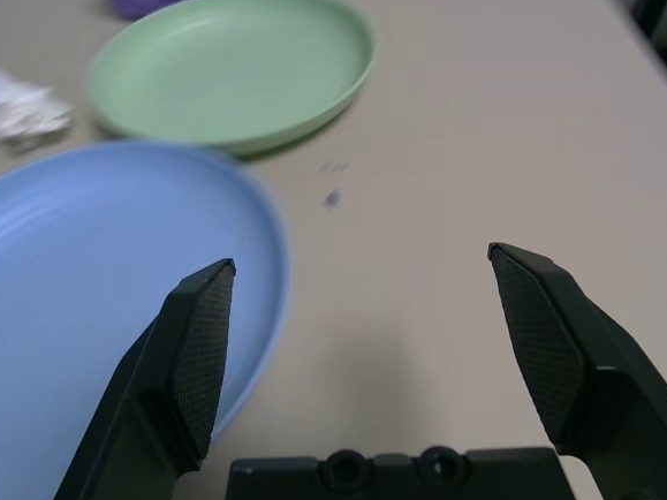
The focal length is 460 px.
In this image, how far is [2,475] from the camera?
17.4 centimetres

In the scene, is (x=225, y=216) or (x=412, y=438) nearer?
(x=412, y=438)

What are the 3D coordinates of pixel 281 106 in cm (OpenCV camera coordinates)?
(-3.4, -9.5, 30.0)

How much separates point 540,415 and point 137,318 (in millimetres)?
182

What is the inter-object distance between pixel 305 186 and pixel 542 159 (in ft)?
0.484

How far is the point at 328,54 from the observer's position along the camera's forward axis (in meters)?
0.328

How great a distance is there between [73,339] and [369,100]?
0.232 m

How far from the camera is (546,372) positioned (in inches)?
3.64

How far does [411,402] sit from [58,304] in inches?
6.86

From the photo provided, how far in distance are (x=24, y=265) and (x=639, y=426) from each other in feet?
0.870

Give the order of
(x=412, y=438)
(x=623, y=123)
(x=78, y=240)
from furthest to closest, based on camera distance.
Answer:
(x=623, y=123) > (x=78, y=240) > (x=412, y=438)

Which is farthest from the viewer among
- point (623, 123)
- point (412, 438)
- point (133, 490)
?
point (623, 123)

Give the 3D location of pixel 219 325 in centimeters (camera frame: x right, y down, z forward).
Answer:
(-2.8, 1.9, 11.2)

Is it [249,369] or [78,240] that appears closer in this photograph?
[249,369]

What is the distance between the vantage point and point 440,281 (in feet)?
0.752

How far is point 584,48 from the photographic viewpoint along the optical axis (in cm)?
34.3

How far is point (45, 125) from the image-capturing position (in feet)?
0.929

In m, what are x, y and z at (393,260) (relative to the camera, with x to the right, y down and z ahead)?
(0.031, 0.006, 0.237)

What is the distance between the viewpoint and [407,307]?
8.68 inches

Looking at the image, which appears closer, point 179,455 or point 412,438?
point 179,455

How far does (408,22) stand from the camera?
375mm

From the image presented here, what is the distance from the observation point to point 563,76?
1.070 feet

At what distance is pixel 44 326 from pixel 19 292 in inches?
1.09
